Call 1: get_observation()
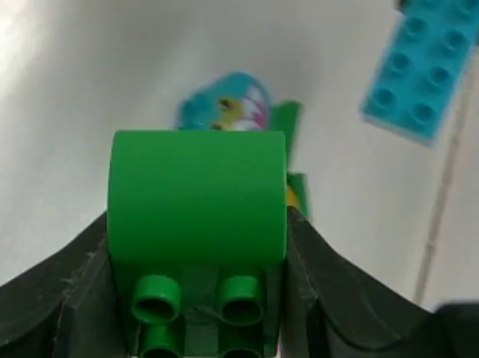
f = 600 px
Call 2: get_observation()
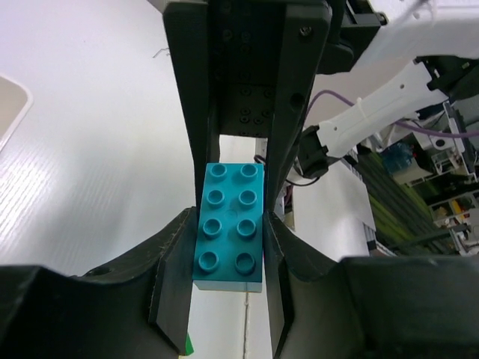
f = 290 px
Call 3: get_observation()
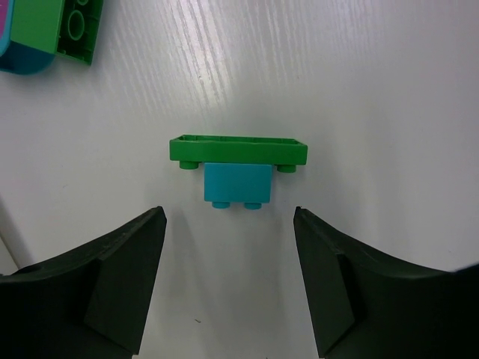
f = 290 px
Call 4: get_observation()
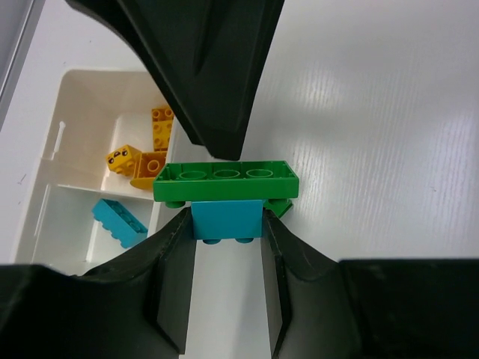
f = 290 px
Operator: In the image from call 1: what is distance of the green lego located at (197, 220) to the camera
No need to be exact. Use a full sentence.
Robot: The distance from the camera to the green lego located at (197, 220) is 11 cm.
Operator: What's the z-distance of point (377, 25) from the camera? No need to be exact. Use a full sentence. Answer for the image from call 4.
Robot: The distance from the camera to point (377, 25) is 33 cm.
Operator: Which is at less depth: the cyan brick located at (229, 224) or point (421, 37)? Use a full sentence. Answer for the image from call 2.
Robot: Checking the cyan brick located at (229, 224) against point (421, 37), the one with less depth is the cyan brick located at (229, 224).
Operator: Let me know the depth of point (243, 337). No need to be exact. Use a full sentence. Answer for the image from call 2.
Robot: From where the picture was taken, point (243, 337) is about 43 cm away.
